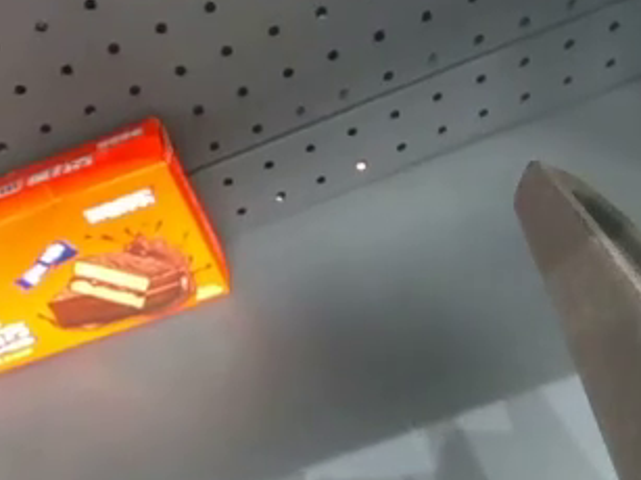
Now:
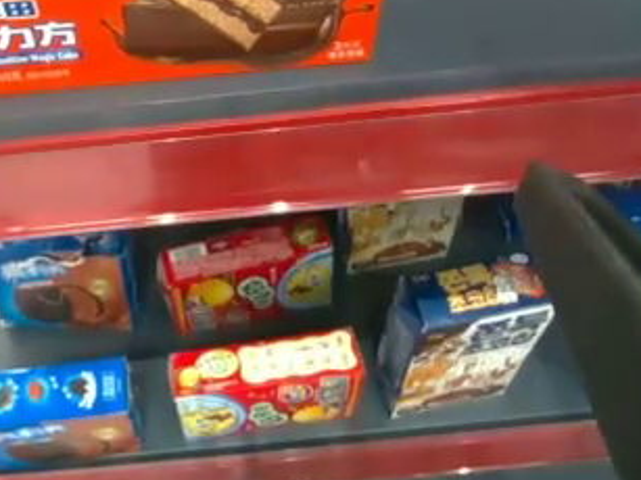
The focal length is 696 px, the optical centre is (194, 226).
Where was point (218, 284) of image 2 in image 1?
out of view
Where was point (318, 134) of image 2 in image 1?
out of view
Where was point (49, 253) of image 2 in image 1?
out of view
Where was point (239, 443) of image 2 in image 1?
out of view
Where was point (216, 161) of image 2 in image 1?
out of view
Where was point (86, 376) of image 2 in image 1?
out of view
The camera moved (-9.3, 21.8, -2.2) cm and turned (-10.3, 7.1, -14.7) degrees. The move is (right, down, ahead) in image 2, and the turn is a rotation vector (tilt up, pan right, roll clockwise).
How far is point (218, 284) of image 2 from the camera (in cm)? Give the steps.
Match in image 1: out of view, so can't triangulate
Depth ≈ 59.6 cm
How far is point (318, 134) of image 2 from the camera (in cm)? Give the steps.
Match in image 1: out of view, so can't triangulate
Depth ≈ 26.1 cm
